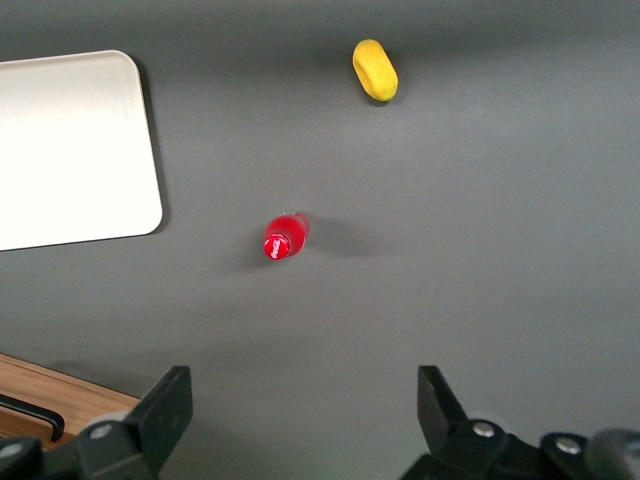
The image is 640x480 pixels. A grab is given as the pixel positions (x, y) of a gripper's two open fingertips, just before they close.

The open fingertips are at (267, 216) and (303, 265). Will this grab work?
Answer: Yes

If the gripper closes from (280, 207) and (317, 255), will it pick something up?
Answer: No

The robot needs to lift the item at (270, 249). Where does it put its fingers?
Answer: [[266, 227], [303, 251]]

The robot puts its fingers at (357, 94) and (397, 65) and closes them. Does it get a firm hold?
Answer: Yes

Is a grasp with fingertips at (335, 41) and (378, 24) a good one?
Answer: No

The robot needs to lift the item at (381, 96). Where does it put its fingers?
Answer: [[353, 82], [393, 61]]

